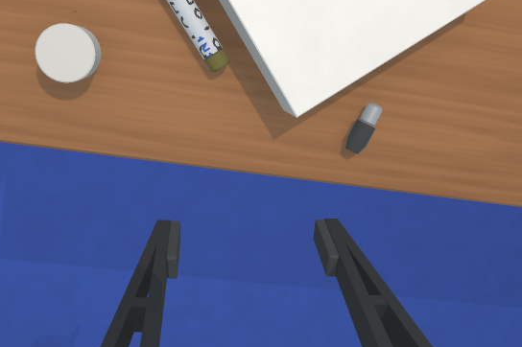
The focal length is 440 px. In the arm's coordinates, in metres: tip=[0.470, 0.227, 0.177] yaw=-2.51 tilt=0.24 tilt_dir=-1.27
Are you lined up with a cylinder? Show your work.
Cylinder: at (67, 53)
Going straight down, the gripper lands at: (202, 118)
Error right in the image: about -0.078 m
Error up in the image: about 0.042 m
Image right, in the arm's axes = (cos(yaw), sin(yaw)) = (cos(-2.51), sin(-2.51)) = (-0.807, -0.590)
Image up, in the arm's axes = (-sin(yaw), cos(yaw)) = (0.590, -0.807)
Move = error right * image right + error up * image up = -0.078 * (-0.807, -0.590) + 0.042 * (0.590, -0.807) = (0.088, 0.012) m
Target = tip + move = (0.470, 0.227) + (0.088, 0.012) = (0.558, 0.239) m
Length of the move = sqrt(0.088^2 + 0.012^2) = 0.089 m
Lined up (within 0.02 m)? 0.089 >= 0.02, so no
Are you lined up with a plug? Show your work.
Plug: at (363, 128)
Going straight down, the gripper lands at: (202, 118)
Error right in the image: about 0.103 m
Error up in the image: about -0.008 m
Image right, in the arm's axes = (cos(yaw), sin(yaw)) = (cos(-2.51), sin(-2.51)) = (-0.807, -0.590)
Image up, in the arm's axes = (-sin(yaw), cos(yaw)) = (0.590, -0.807)
Move = error right * image right + error up * image up = 0.103 * (-0.807, -0.590) + (-0.008) * (0.590, -0.807) = (-0.088, -0.054) m
Target = tip + move = (0.470, 0.227) + (-0.088, -0.054) = (0.382, 0.173) m
Length of the move = sqrt((-0.088)^2 + (-0.054)^2) = 0.103 m
Lined up (within 0.02 m)? 0.103 >= 0.02, so no
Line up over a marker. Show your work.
Marker: at (181, 2)
Going straight down, the gripper lands at: (202, 118)
Error right in the image: about -0.013 m
Error up in the image: about 0.072 m
Image right, in the arm's axes = (cos(yaw), sin(yaw)) = (cos(-2.51), sin(-2.51)) = (-0.807, -0.590)
Image up, in the arm's axes = (-sin(yaw), cos(yaw)) = (0.590, -0.807)
Move = error right * image right + error up * image up = -0.013 * (-0.807, -0.590) + 0.072 * (0.590, -0.807) = (0.053, -0.050) m
Target = tip + move = (0.470, 0.227) + (0.053, -0.050) = (0.523, 0.177) m
Length of the move = sqrt(0.053^2 + (-0.050)^2) = 0.073 m
Lined up to begin with (within 0.02 m)? 0.073 >= 0.02, so no
